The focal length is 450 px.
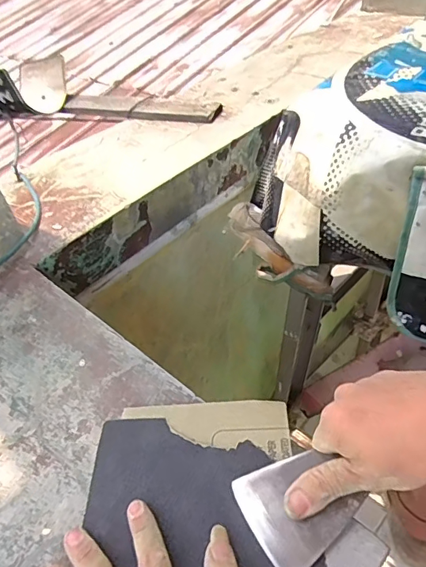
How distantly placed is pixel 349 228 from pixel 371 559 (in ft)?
1.206

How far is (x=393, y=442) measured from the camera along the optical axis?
0.270 m

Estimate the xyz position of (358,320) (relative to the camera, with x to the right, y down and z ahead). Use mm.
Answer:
(406, 102, 1253)

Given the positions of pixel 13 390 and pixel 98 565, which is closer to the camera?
pixel 98 565

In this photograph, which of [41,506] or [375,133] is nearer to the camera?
[41,506]

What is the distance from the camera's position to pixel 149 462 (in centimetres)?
34.0

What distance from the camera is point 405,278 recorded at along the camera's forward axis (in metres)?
0.545

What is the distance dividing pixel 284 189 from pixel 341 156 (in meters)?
0.087

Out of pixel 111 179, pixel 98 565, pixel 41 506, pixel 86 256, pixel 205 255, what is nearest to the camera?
pixel 98 565

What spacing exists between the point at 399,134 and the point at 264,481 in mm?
378

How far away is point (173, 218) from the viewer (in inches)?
26.53

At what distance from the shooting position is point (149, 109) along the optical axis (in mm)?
798

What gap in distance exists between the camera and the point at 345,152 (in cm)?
50.8

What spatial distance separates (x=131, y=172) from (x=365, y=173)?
0.341 meters

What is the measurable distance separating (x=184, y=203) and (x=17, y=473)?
1.432 feet

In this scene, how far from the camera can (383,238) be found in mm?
558

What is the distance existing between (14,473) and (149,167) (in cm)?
46.1

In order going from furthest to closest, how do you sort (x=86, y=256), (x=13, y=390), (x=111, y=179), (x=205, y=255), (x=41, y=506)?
1. (x=205, y=255)
2. (x=111, y=179)
3. (x=86, y=256)
4. (x=13, y=390)
5. (x=41, y=506)

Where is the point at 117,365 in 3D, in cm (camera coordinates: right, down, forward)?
(-8.7, 7.5, 41.2)

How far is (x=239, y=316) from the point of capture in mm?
1070

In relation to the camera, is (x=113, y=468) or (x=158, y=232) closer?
(x=113, y=468)

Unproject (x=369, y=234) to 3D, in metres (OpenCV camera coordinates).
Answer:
(0.193, -0.061, 0.556)

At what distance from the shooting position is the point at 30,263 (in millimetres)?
534
